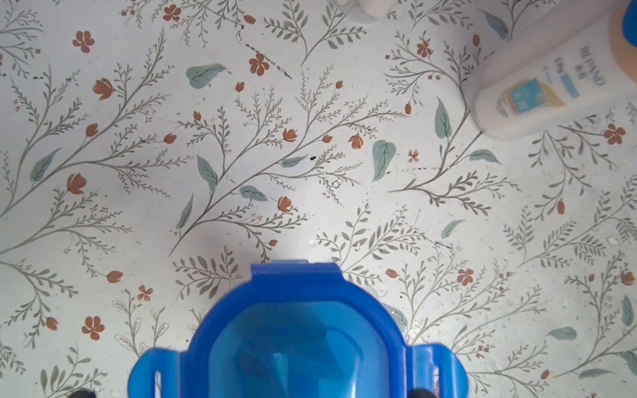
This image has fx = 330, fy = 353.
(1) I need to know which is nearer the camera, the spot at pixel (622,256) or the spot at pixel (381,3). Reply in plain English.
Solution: The spot at pixel (381,3) is in front.
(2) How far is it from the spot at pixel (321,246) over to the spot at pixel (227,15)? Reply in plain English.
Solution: approx 19.2 centimeters
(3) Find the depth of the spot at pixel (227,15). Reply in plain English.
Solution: Roughly 26.6 centimeters.
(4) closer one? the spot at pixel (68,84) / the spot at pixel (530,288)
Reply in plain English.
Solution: The spot at pixel (68,84), by the look of it.
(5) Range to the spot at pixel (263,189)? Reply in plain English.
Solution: Close to 25.8 centimeters.
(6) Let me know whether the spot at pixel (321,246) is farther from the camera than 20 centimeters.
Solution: Yes
